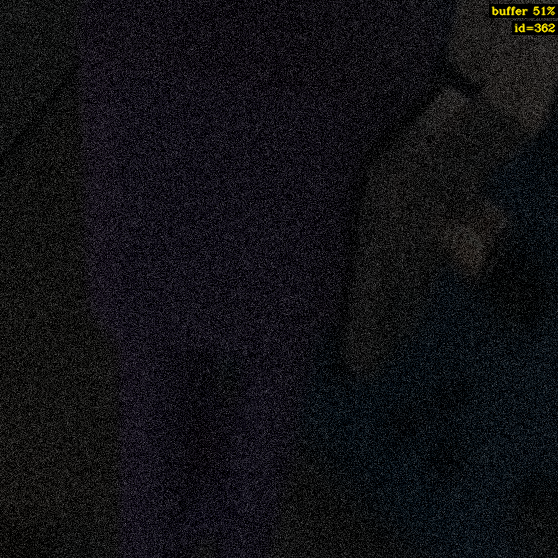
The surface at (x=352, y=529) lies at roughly 40.6 cm from the camera.
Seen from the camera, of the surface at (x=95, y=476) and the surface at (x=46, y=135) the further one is the surface at (x=46, y=135).
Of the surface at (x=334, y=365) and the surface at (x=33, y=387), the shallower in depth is the surface at (x=334, y=365).
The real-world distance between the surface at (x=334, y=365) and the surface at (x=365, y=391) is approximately 2.4 cm.
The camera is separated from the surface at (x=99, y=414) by 44.7 cm.
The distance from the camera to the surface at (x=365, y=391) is 37.7 cm.
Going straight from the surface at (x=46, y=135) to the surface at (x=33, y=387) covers 14.6 cm.
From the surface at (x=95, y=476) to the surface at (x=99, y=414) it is 3.1 cm.
